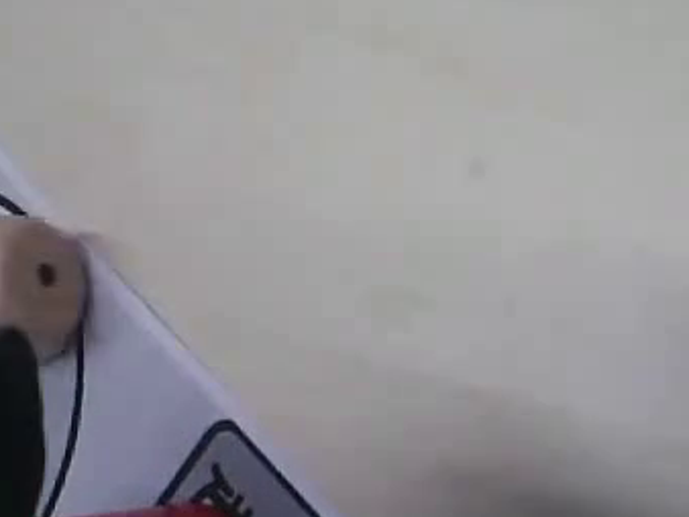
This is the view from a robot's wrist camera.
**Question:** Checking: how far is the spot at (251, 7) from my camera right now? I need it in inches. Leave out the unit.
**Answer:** 9.4

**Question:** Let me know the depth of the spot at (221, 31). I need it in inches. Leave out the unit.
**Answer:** 9.5

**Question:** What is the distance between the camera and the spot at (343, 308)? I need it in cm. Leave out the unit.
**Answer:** 21.5

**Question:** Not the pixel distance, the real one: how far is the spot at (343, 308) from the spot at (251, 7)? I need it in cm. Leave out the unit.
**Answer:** 7.7

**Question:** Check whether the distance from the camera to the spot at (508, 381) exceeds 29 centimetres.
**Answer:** no

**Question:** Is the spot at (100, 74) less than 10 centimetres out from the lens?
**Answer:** no

